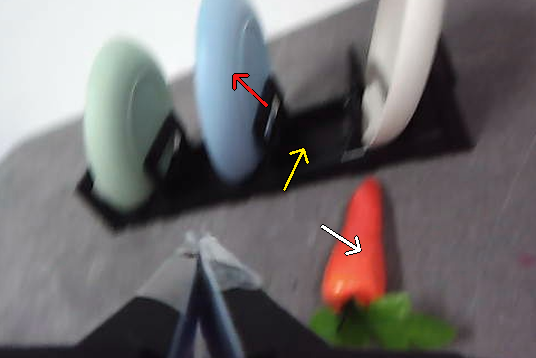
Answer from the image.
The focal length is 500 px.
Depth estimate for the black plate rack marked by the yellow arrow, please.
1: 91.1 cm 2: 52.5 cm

2

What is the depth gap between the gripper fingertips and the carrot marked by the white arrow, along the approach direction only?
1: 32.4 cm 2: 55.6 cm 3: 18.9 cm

3

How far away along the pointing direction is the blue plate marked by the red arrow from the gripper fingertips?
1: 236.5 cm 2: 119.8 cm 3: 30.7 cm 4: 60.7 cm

3

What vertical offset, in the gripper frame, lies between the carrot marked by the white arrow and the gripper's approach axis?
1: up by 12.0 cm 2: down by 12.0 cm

2

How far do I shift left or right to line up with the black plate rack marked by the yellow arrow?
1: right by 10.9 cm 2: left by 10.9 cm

1

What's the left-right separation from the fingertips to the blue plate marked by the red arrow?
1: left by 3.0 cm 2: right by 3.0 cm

2

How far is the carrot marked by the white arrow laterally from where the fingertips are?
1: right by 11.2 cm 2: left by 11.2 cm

1

